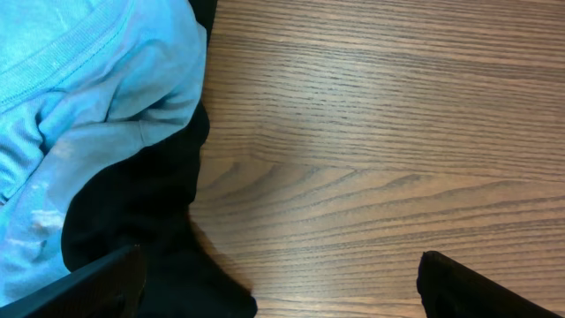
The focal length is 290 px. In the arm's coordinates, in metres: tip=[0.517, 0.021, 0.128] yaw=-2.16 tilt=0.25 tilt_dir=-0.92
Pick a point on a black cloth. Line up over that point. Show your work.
Black cloth: at (128, 210)
Where the gripper would land: (268, 166)
Error right in the image ≈ -0.098 m
Error up in the image ≈ -0.023 m
Image right, in the arm's axes = (cos(yaw), sin(yaw)) = (cos(-2.16), sin(-2.16)) = (-0.556, -0.831)
Image up, in the arm's axes = (-sin(yaw), cos(yaw)) = (0.831, -0.556)
Move = error right × image right + error up × image up = -0.098 × (-0.556, -0.831) + (-0.023) × (0.831, -0.556) = (0.035, 0.094) m
Target = tip + move = (0.517, 0.021) + (0.035, 0.094) = (0.552, 0.115) m
Distance to move = √(0.035² + 0.094²) = 0.100 m
Lined up before moving (within 0.02 m)? 0.100 ≥ 0.02, so no
